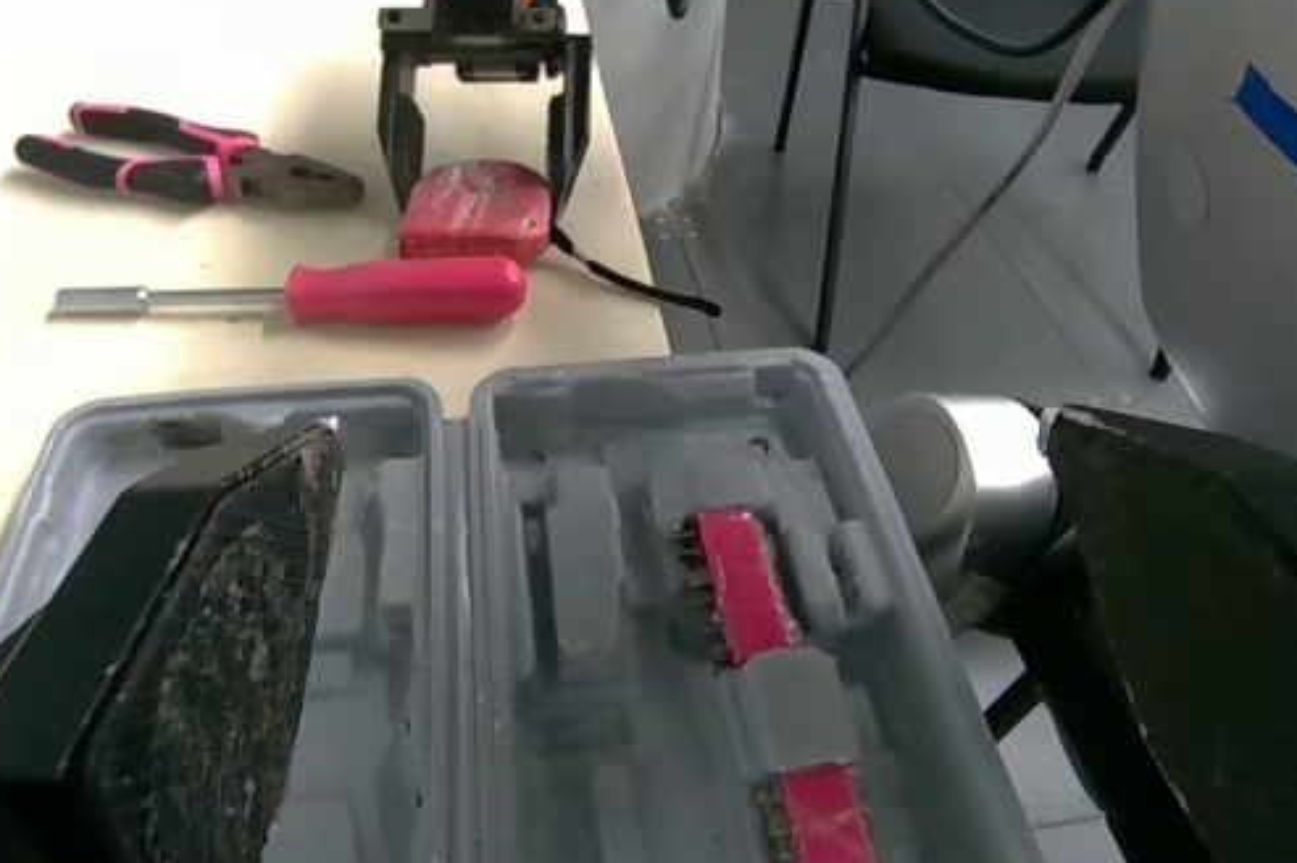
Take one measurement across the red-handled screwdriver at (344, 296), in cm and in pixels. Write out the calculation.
Real span ≈ 17.2 cm
Edges: (53, 311), (524, 287)
Span in the image = sqrt((524 - 53)^2 + (311 - 287)^2) = 472 px
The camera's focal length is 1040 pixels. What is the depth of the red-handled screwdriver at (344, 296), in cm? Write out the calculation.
Depth = focal length * real span / span in the image = 1040 * 17.2 / 472 = 37.9 cm
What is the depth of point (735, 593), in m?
0.268
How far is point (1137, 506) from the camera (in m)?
0.087
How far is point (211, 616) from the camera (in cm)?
6.9
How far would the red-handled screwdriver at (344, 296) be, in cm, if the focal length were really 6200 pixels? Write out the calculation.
Depth = focal length * real span / span in the image = 6200 * 17.2 / 472 = 225.9 cm
